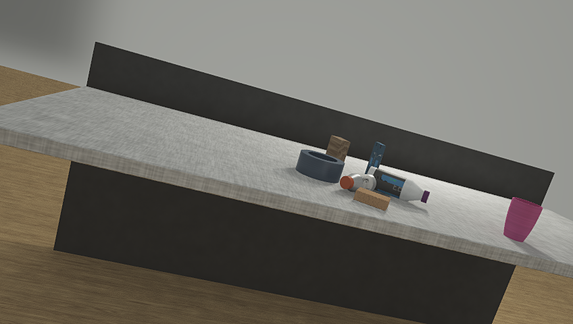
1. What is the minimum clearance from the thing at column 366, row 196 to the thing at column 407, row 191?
11cm
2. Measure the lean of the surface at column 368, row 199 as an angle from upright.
1 deg
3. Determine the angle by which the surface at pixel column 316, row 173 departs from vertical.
0 deg
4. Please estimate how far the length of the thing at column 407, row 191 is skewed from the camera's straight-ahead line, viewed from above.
69 deg
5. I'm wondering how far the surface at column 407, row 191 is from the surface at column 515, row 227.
25cm
